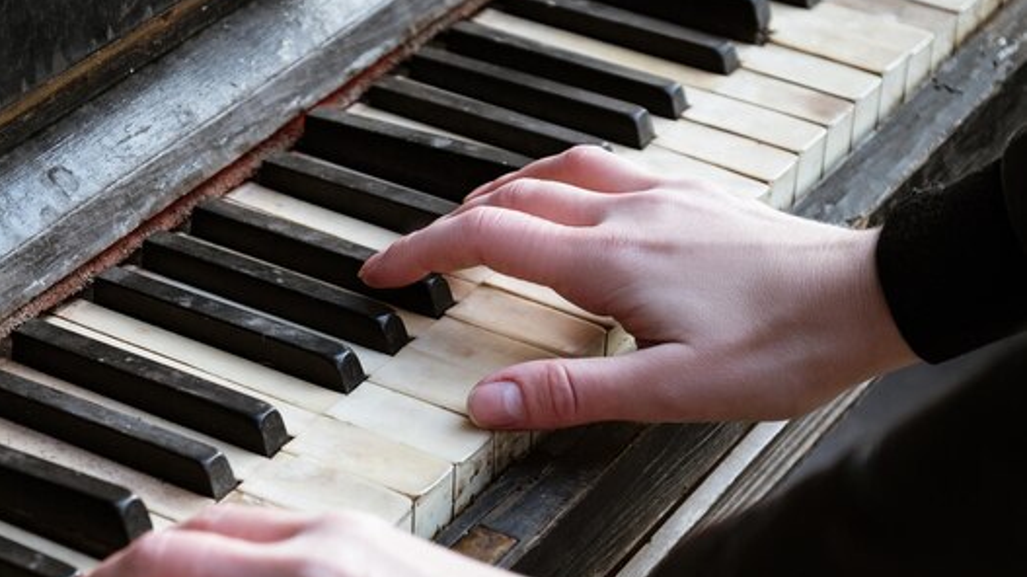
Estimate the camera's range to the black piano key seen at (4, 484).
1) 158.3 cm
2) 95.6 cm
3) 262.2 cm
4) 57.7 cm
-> 2
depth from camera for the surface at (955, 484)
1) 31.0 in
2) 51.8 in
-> 1
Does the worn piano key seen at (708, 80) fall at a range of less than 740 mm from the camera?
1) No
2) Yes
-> 1
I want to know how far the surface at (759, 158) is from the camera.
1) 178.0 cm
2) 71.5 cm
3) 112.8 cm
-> 3
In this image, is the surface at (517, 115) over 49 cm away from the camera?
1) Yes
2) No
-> 1
